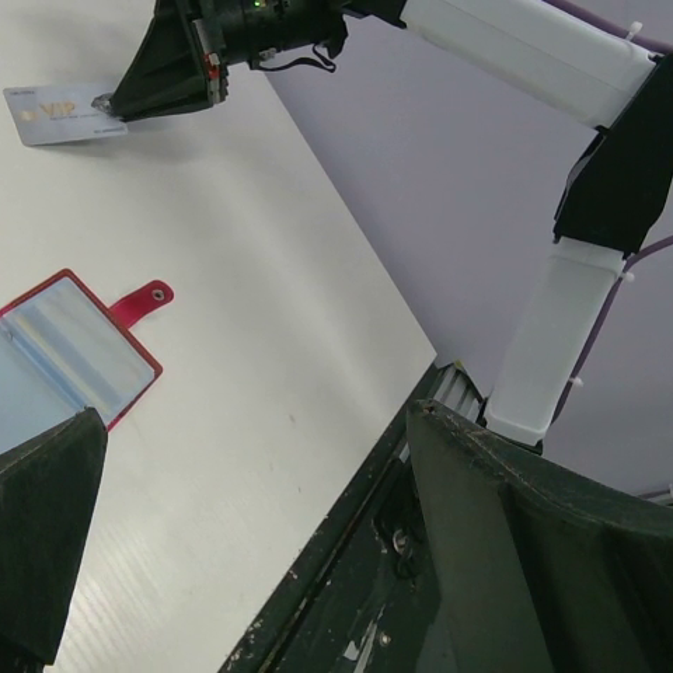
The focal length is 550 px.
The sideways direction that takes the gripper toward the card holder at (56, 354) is left.
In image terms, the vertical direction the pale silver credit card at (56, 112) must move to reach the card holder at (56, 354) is down.
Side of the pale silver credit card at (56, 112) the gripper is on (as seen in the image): right
